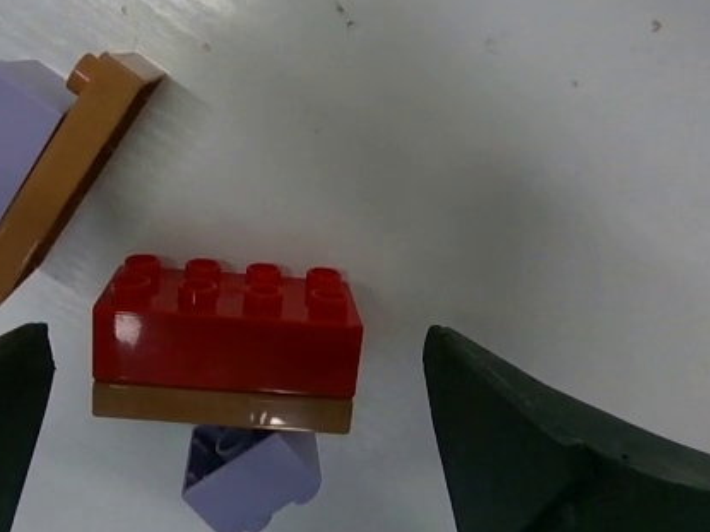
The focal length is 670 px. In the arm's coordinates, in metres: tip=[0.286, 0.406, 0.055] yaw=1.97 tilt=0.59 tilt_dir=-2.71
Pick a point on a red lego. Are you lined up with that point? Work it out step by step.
Red lego: pixel (195, 327)
Spot straight below the gripper: (237, 328)
Gap right in the image ≈ -0.010 m
Gap up in the image ≈ 0.000 m
Image right, in the arm's axes = (cos(yaw), sin(yaw)) = (cos(1.97), sin(1.97)) = (-0.389, 0.921)
Image up, in the arm's axes = (-sin(yaw), cos(yaw)) = (-0.921, -0.389)
Move = gap right · image right + gap up · image up = -0.010 · (-0.389, 0.921) + 0.000 · (-0.921, -0.389) = (0.004, -0.009) m
Goal = tip + move = (0.286, 0.406) + (0.004, -0.009) = (0.290, 0.397) m
Distance to move = √(0.004² + (-0.009)²) = 0.010 m
Lined up (within 0.02 m)? 0.010 < 0.02, so yes
